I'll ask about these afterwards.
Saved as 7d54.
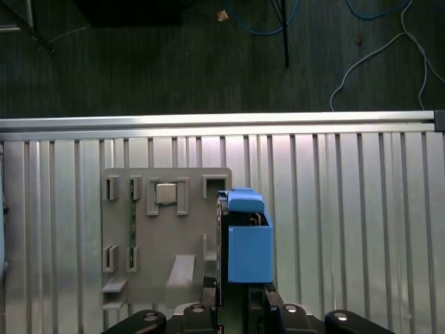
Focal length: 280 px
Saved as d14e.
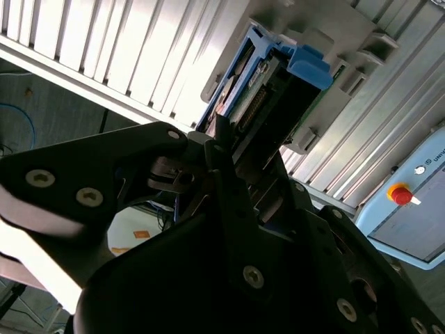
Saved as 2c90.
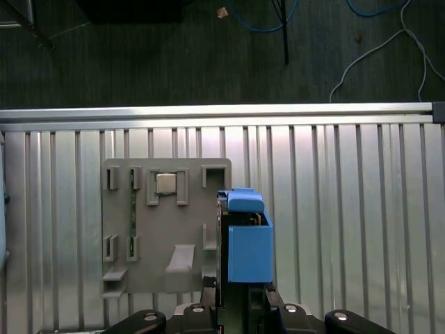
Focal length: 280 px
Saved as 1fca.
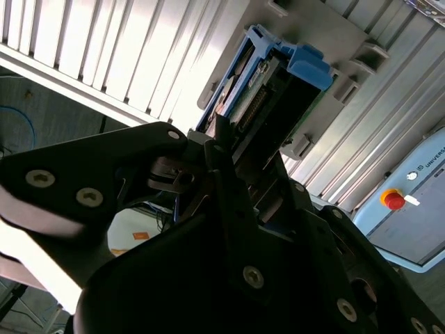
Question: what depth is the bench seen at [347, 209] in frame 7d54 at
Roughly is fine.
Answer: 47 centimetres

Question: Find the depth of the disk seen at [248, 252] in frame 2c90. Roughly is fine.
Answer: 12 centimetres

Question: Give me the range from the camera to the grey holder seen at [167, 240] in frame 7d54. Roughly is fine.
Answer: 44 centimetres

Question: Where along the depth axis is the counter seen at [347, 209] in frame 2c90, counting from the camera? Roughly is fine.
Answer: 47 centimetres

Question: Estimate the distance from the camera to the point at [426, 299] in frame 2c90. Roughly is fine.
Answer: 47 centimetres

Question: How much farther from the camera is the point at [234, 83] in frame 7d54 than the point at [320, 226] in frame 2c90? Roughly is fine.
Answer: 80 centimetres

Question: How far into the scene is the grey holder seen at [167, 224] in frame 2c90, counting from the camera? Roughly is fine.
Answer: 44 centimetres

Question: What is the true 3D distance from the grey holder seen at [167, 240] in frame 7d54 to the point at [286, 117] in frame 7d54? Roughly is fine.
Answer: 28 centimetres

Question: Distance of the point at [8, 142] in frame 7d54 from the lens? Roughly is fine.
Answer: 43 centimetres

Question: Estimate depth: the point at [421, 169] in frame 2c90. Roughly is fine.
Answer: 48 centimetres

